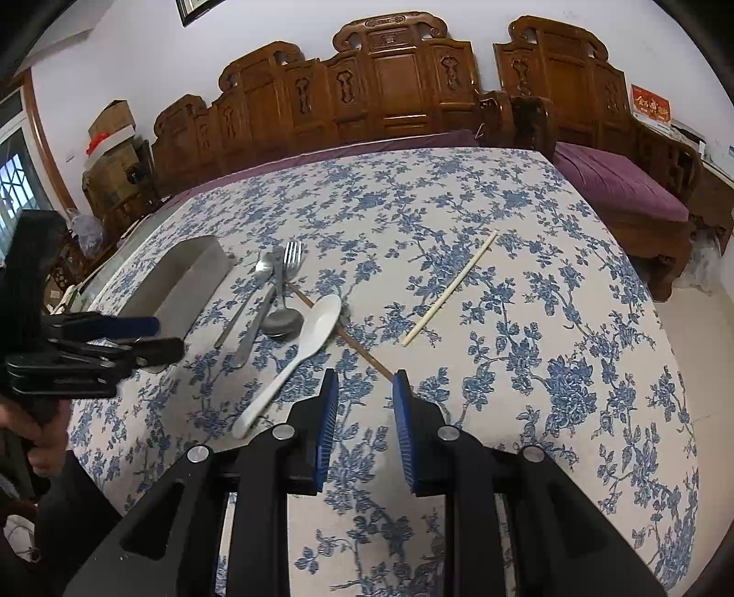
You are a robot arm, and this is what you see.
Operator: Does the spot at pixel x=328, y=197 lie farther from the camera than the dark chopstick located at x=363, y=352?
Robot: Yes.
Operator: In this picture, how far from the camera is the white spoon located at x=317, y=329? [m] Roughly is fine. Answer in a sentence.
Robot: The distance between the lens and the white spoon located at x=317, y=329 is 0.26 metres.
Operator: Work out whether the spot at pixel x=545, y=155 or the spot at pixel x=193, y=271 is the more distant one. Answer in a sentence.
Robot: As for the spot at pixel x=545, y=155 and the spot at pixel x=193, y=271, the farther away is the spot at pixel x=545, y=155.
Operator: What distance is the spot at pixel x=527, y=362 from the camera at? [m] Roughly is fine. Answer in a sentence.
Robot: By my estimate, the spot at pixel x=527, y=362 is 0.20 metres from the camera.
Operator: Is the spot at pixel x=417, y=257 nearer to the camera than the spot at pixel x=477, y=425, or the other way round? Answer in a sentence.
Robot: Of the spot at pixel x=477, y=425 and the spot at pixel x=417, y=257, the one in front from the camera's view is the spot at pixel x=477, y=425.
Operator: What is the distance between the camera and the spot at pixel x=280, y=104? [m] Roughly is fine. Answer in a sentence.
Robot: Relative to the camera, the spot at pixel x=280, y=104 sits at a depth of 1.11 metres.
